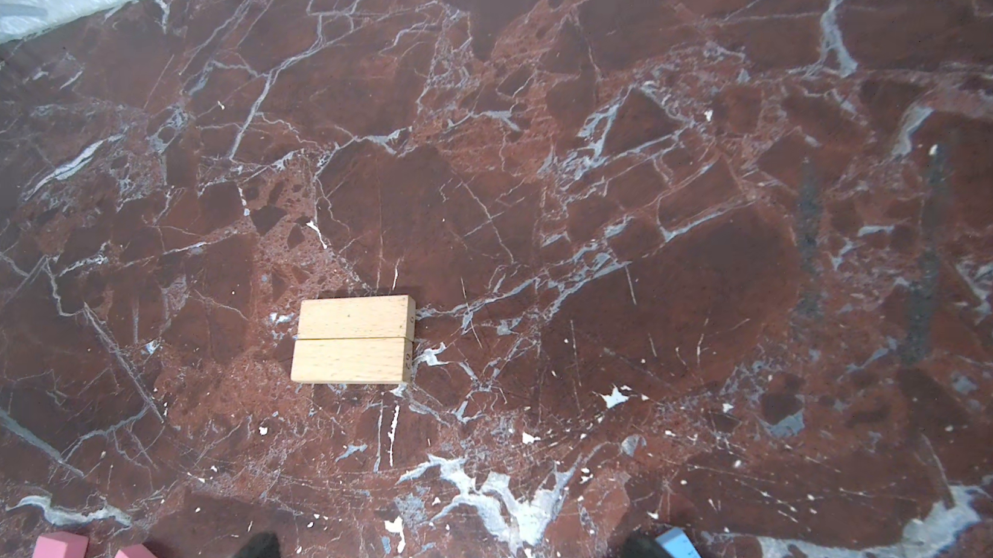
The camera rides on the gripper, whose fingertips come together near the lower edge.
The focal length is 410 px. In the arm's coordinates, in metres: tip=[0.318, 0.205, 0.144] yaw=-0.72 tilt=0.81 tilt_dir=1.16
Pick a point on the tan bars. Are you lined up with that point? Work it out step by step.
Tan bars: at (351, 339)
Going straight down, the gripper lands at: (518, 496)
Offset right in the picture ≈ -0.095 m
Offset up in the picture ≈ 0.084 m
Picture right, in the arm's axes = (cos(yaw), sin(yaw)) = (cos(-0.72), sin(-0.72)) = (0.752, -0.659)
Picture up, in the arm's axes = (-sin(yaw), cos(yaw)) = (0.659, 0.752)
Move = offset right × picture right + offset up × picture up = -0.095 × (0.752, -0.659) + 0.084 × (0.659, 0.752) = (-0.016, 0.126) m
Target = tip + move = (0.318, 0.205) + (-0.016, 0.126) = (0.302, 0.331) m
Distance to move = √((-0.016)² + 0.126²) = 0.127 m
Lined up (within 0.02 m)? 0.127 ≥ 0.02, so no
